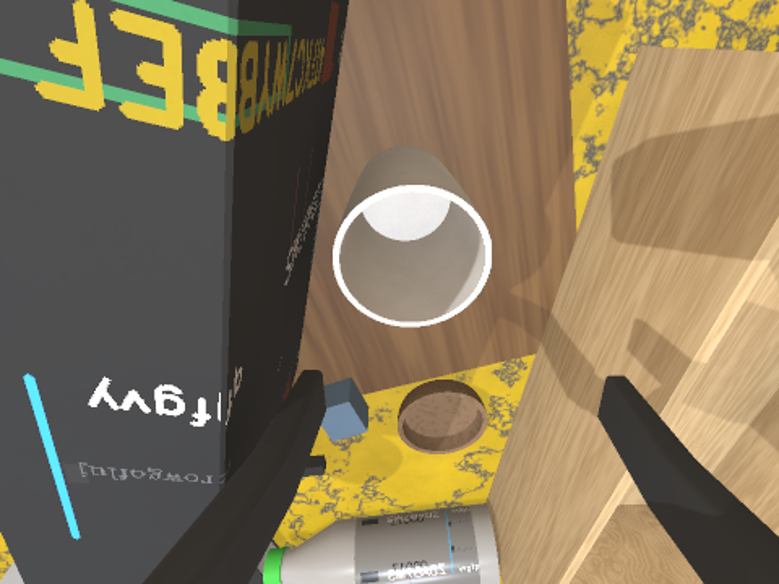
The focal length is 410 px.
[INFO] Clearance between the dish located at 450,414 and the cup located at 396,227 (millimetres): 104
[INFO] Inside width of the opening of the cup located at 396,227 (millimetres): 53
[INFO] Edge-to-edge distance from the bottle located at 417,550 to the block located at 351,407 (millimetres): 109
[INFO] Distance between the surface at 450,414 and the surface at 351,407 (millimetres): 77
